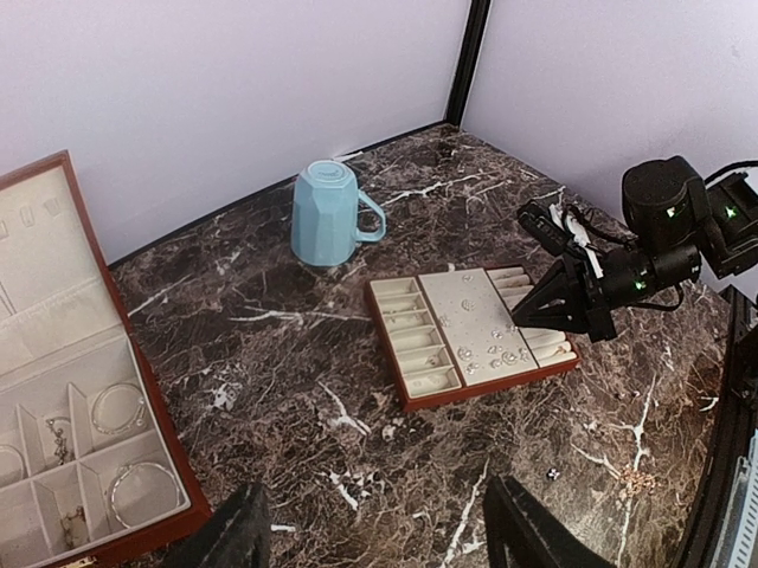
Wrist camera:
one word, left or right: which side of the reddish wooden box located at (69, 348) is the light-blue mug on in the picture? right
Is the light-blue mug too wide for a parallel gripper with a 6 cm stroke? yes
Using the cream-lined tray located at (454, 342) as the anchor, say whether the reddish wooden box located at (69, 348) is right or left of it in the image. left
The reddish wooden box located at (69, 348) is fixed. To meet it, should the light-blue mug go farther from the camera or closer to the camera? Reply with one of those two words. closer
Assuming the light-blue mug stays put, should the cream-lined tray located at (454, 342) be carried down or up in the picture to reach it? up
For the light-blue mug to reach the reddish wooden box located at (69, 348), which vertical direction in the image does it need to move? down
